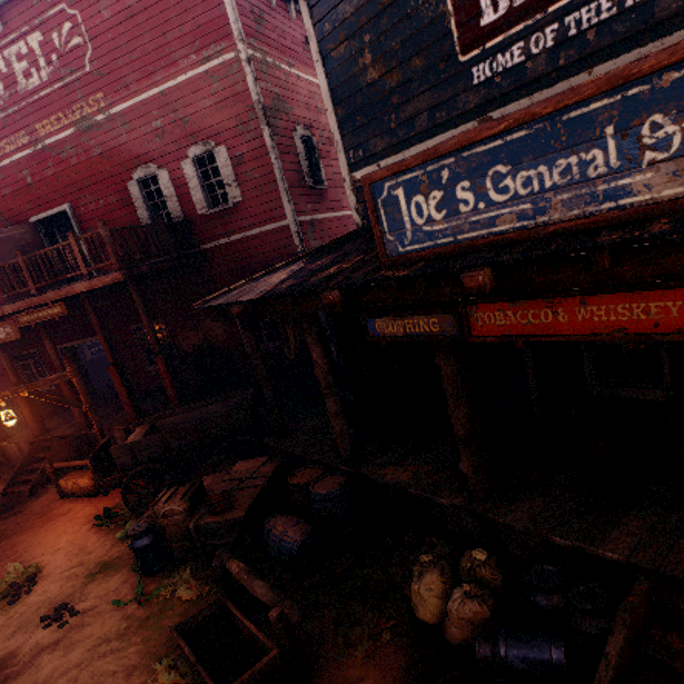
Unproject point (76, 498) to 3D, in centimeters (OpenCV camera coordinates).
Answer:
(-643, 388, 1218)

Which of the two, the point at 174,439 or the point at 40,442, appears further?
the point at 40,442

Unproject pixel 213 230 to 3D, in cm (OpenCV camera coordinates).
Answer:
(-353, -303, 1444)

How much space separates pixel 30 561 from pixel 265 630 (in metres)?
6.32

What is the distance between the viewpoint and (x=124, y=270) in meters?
11.9

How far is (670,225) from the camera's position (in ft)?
9.17

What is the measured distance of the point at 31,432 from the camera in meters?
15.5

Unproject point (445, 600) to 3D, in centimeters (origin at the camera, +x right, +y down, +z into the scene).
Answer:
(113, 279, 500)

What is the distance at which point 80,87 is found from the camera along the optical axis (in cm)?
1473

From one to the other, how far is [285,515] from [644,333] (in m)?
5.56

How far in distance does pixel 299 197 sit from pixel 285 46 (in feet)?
14.6

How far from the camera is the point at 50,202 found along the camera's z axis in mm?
16344

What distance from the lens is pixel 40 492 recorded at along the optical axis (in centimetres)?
1348

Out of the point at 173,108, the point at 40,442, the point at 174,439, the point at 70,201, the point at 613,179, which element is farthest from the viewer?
the point at 70,201

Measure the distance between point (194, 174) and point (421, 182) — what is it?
1114 cm

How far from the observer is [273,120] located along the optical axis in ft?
43.9

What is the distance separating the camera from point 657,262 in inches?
119

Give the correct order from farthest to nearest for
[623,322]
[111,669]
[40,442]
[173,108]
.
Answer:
1. [40,442]
2. [173,108]
3. [111,669]
4. [623,322]

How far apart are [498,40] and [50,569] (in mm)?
10755

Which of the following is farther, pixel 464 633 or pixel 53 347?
pixel 53 347

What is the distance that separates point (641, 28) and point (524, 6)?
1256 mm

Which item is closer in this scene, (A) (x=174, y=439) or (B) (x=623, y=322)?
(B) (x=623, y=322)

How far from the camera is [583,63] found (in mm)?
4954
